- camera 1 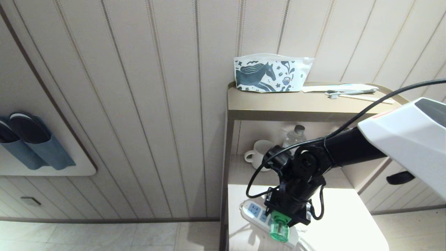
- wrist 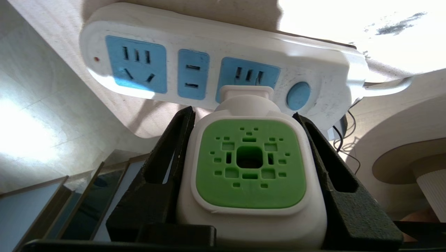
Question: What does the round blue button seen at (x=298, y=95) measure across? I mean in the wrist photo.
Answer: roughly 20 mm

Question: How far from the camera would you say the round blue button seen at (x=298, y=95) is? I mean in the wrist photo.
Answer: roughly 151 mm

